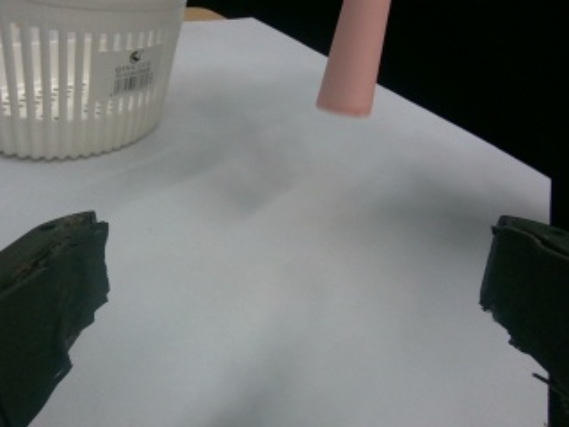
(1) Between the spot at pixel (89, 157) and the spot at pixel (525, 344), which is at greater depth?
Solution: spot at pixel (89, 157)
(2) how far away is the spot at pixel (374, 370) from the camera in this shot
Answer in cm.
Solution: 20.1
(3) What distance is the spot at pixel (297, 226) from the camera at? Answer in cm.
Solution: 26.7
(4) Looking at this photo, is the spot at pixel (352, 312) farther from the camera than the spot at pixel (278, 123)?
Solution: no
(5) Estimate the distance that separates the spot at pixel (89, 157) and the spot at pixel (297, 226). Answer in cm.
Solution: 14.6
